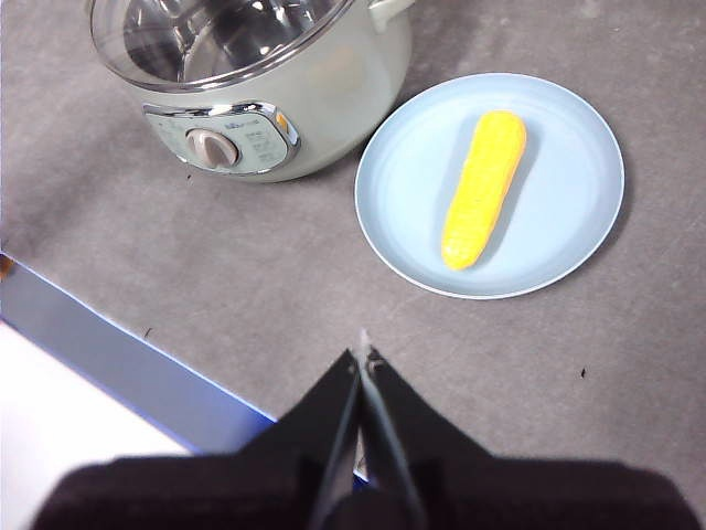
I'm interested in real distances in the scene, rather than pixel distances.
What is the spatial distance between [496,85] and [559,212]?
125mm

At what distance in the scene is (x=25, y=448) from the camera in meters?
0.419

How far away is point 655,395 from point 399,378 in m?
0.279

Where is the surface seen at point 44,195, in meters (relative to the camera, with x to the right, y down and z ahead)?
(-0.338, -0.072, 0.532)

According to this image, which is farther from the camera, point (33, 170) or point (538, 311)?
point (33, 170)

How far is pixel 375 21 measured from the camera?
1.181 ft

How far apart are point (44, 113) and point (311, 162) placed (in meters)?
0.384

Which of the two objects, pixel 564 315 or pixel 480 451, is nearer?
pixel 480 451

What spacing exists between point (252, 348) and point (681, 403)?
302 mm

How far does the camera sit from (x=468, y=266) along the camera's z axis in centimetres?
36.5

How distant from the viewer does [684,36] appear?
41.6 cm

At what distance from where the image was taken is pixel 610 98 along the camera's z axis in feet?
1.348

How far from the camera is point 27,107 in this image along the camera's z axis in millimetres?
602

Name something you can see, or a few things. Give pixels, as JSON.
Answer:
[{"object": "blue strip", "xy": [121, 359]}]

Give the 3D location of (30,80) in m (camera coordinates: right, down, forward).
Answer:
(-0.416, -0.230, 0.624)

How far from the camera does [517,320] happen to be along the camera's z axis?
0.357 m

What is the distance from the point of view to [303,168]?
0.425 meters

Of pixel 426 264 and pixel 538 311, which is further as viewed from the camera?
pixel 426 264
